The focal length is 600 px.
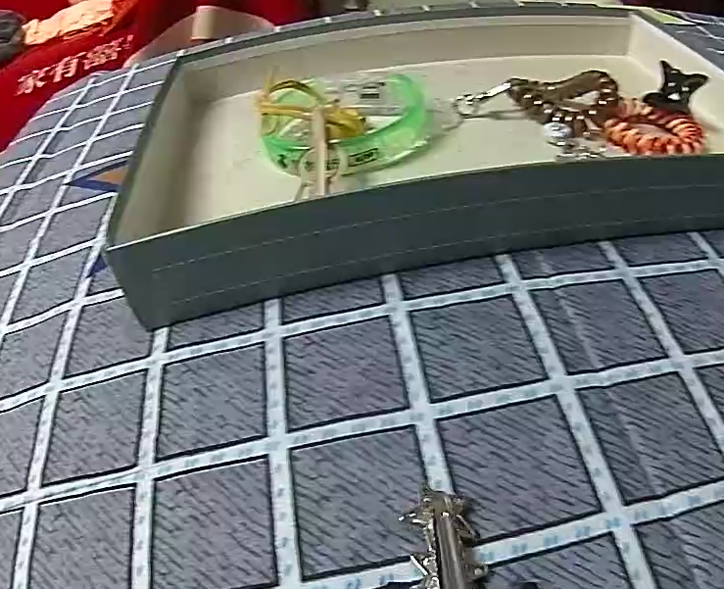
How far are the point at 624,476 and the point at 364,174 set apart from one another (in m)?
0.16

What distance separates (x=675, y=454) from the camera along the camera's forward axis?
0.14 metres

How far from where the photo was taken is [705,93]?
293mm

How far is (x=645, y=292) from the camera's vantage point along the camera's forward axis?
0.18 m

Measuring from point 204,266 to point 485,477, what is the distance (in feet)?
0.35

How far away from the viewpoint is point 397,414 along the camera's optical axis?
0.16m

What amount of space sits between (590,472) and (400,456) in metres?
0.05

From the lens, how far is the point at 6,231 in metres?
0.28

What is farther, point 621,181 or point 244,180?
point 244,180

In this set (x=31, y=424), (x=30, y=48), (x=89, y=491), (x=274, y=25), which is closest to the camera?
(x=89, y=491)

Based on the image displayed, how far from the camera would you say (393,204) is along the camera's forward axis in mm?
184

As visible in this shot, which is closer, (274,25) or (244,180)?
(244,180)

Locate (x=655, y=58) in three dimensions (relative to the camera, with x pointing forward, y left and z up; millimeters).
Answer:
(336, -175, 162)

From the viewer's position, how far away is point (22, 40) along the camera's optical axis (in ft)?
3.76

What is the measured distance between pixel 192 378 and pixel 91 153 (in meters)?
0.22

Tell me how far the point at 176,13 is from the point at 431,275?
0.85 metres

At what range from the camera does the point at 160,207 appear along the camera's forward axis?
240mm

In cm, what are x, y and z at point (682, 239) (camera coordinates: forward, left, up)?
(20.5, -11.7, 2.6)

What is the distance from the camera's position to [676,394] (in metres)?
0.15

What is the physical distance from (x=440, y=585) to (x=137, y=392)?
0.11 meters

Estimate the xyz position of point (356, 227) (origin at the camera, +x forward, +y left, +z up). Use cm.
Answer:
(18.8, 0.2, 2.1)

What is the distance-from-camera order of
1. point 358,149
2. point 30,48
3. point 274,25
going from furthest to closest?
point 30,48
point 274,25
point 358,149

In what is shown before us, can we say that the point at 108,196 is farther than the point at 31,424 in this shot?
Yes
